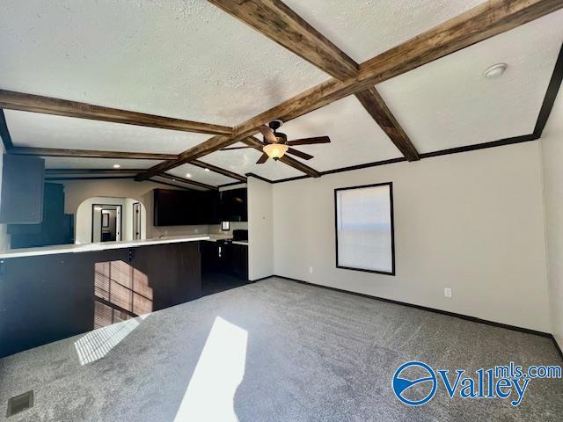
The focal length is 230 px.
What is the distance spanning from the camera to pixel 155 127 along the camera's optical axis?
9.11 ft

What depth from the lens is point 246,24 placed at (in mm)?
1357

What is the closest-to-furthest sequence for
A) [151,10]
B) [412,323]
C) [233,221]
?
[151,10] < [412,323] < [233,221]

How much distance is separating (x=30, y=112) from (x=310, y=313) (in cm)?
409

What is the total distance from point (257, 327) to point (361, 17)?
3.39 metres

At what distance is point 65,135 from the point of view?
9.34ft

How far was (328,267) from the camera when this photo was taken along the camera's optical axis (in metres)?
4.82

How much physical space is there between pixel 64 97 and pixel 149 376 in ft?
8.70

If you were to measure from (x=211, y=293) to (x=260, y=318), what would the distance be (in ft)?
5.47

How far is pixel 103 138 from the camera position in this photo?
10.2ft

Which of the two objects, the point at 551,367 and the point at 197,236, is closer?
the point at 551,367

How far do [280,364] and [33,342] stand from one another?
296 cm

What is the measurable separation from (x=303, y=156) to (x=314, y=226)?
2252mm

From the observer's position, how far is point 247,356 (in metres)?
2.48

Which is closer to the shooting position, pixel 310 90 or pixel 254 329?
pixel 310 90

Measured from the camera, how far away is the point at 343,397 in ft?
6.23

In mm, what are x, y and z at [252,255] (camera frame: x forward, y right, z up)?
(5422, -674, -1048)

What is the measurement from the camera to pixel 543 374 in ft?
7.02

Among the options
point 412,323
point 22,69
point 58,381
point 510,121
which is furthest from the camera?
point 412,323

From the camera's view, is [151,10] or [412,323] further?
[412,323]

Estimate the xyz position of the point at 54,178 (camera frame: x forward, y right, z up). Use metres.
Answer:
(4.97, -4.92, 0.71)

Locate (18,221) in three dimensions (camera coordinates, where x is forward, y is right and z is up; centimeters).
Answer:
(280, -320, -12)

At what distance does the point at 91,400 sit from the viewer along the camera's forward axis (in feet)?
6.23
